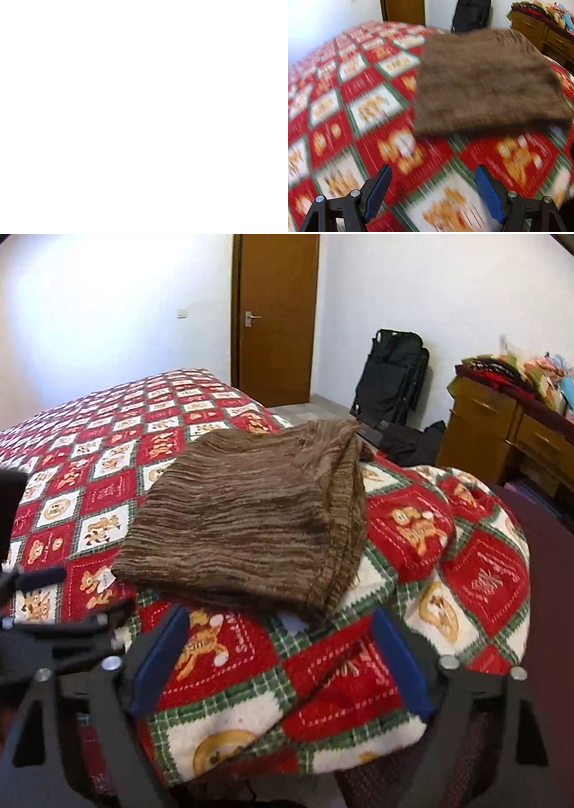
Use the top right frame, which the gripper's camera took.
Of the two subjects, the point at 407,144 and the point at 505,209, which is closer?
the point at 505,209

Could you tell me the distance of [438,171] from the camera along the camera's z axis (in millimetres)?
126

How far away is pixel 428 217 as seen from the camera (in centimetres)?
9.7

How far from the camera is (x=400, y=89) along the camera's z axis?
203 mm

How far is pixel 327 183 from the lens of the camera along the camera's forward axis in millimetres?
112

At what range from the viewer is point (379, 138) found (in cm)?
15.1

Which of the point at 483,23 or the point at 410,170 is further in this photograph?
the point at 483,23

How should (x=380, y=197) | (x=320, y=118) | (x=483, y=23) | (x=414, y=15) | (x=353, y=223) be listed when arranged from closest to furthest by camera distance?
1. (x=353, y=223)
2. (x=380, y=197)
3. (x=320, y=118)
4. (x=483, y=23)
5. (x=414, y=15)

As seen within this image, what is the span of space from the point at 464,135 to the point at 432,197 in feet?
0.251

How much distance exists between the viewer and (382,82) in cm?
22.0

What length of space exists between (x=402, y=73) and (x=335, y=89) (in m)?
0.144

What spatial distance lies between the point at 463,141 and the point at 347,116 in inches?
6.62

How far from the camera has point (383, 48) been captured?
32.5 cm

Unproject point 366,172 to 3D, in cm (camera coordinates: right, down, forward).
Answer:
(-7.0, 5.9, 12.3)

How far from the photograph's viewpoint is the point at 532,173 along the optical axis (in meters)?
0.109

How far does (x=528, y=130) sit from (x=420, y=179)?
146 mm

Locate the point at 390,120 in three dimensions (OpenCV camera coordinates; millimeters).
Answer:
(-52, 6, 167)

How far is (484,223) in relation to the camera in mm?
87

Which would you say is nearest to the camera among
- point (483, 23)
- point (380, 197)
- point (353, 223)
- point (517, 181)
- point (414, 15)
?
point (353, 223)

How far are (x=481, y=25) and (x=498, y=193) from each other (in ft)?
5.653

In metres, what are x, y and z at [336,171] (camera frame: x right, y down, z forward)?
(-0.114, 0.064, 0.123)

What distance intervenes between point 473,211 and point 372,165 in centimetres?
11.4

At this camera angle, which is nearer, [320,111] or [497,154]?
[497,154]
